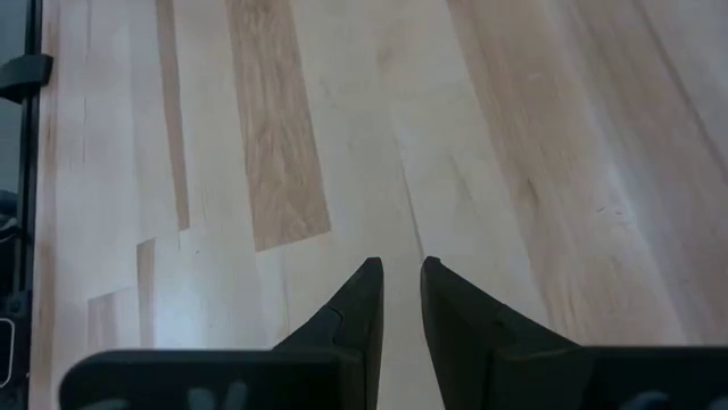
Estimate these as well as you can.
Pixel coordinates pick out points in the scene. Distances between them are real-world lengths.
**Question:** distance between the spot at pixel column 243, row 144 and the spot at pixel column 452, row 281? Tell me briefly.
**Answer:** roughly 167 mm

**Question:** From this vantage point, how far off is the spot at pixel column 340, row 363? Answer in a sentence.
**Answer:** It's about 37 mm away.

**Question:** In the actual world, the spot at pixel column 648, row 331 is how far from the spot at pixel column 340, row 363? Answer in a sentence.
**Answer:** I get 151 mm.

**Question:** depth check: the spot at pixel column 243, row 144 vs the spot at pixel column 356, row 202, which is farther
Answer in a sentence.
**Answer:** The farther one is the spot at pixel column 243, row 144.

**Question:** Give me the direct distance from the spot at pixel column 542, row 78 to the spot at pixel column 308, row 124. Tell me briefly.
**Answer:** approx 118 mm

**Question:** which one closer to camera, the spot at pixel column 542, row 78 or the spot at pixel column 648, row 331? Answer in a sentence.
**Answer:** The nearer one is the spot at pixel column 648, row 331.

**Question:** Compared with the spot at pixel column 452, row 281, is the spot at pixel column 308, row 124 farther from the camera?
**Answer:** yep

